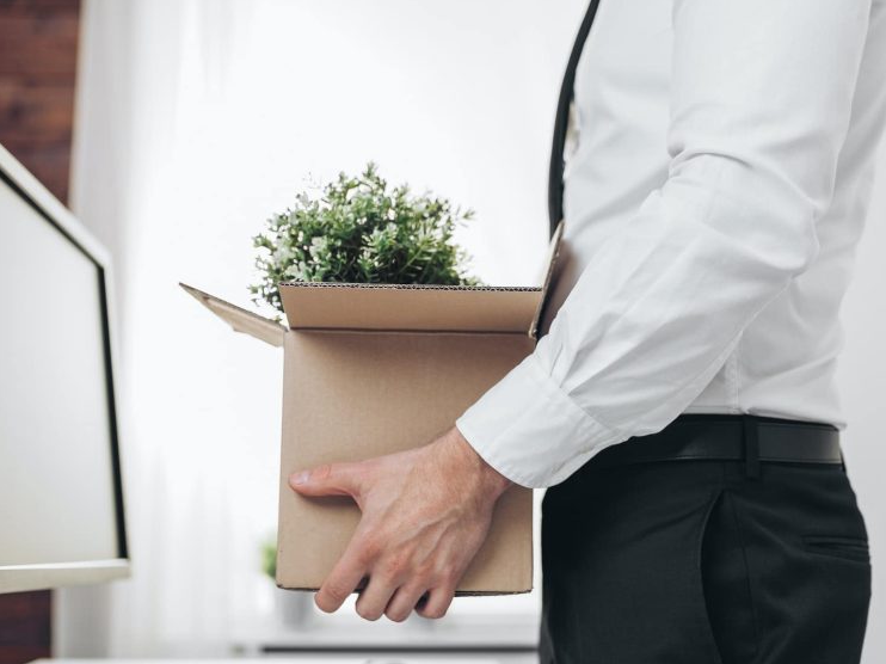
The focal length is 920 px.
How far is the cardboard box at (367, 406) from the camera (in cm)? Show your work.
Edge pixels: (179, 285), (548, 285)
Real span ≈ 29.2 cm
Apparent span = 548 - 179 = 369 px
Distance from the camera = focal length · real span / apparent span = 920 · 29.2 / 369 = 72.8 cm
